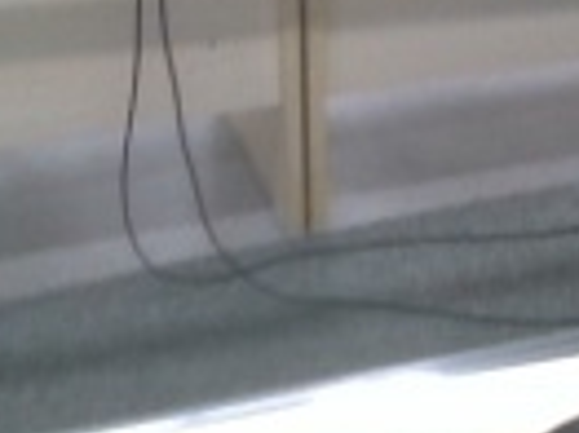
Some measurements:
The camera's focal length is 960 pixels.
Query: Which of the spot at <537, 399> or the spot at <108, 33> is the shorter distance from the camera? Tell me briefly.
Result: The nearer one is the spot at <537, 399>.
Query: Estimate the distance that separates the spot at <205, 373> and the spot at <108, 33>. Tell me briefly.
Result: Roughly 0.5 meters.
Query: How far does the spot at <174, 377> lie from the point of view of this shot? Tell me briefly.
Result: The camera is 1.4 meters from the spot at <174, 377>.
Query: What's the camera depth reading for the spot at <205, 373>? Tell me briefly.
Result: I'd estimate 1.4 meters.
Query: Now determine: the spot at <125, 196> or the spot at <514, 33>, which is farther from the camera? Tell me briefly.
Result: The spot at <125, 196>, I'd say.
